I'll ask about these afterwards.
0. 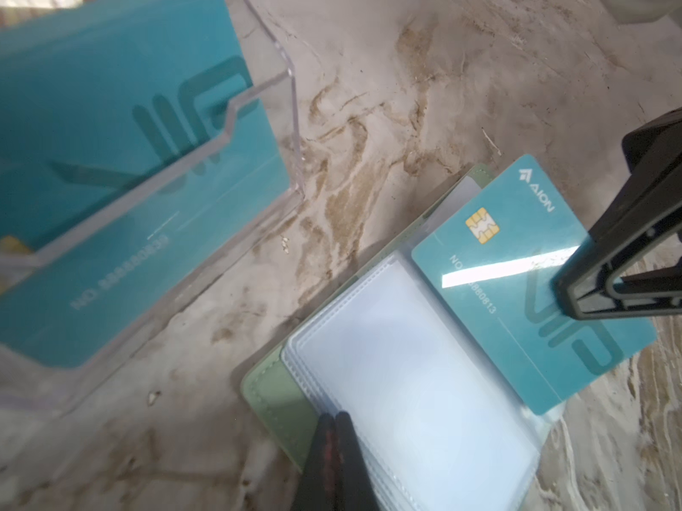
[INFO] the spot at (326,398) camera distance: 4 inches
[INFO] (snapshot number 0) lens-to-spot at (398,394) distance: 4 inches
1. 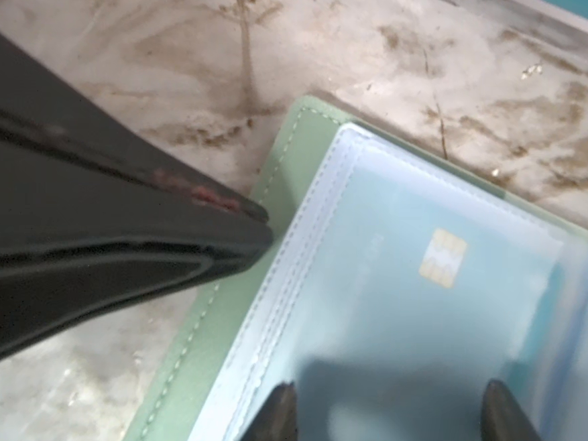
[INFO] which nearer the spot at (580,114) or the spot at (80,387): the spot at (580,114)
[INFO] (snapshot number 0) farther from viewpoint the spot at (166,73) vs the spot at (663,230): the spot at (663,230)
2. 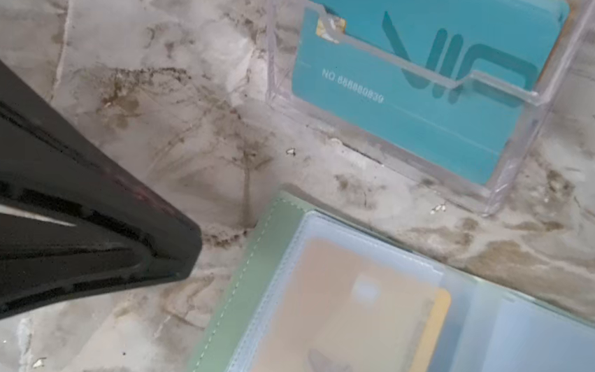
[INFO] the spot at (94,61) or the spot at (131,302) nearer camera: the spot at (131,302)
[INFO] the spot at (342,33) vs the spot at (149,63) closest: the spot at (342,33)
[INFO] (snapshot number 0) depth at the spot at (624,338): 4 inches
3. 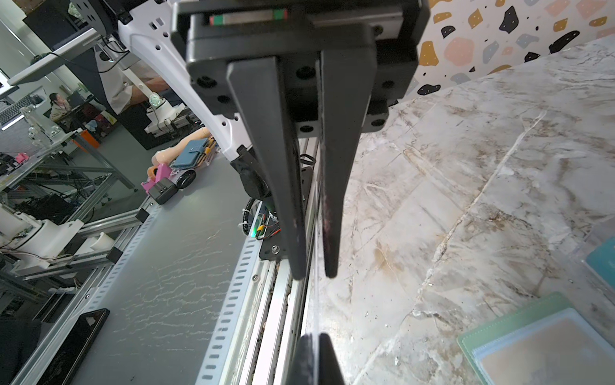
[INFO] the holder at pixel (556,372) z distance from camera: 8 inches
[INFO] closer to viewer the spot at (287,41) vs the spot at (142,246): the spot at (287,41)
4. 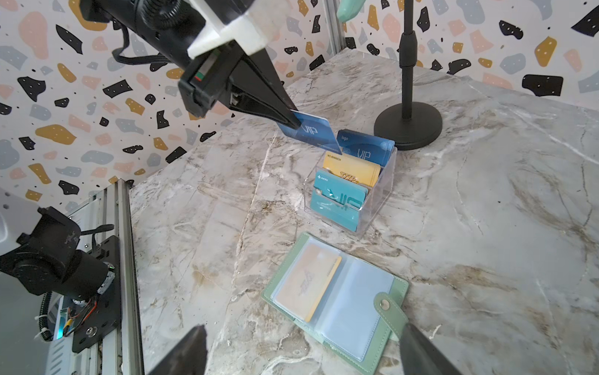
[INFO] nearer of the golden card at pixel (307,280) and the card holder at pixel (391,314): the card holder
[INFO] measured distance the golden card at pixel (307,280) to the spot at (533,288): 9 inches
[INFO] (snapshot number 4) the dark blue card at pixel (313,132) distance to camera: 10 inches
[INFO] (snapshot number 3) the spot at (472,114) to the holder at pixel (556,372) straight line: 15 inches
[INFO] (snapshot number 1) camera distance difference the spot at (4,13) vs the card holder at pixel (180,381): 1 inch
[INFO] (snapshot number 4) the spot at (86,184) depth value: 25 inches
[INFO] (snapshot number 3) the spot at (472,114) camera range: 18 inches
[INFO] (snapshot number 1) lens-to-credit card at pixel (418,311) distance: 4 inches
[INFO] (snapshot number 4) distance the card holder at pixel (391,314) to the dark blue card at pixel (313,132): 8 inches
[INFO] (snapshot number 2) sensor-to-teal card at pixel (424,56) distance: 7 inches
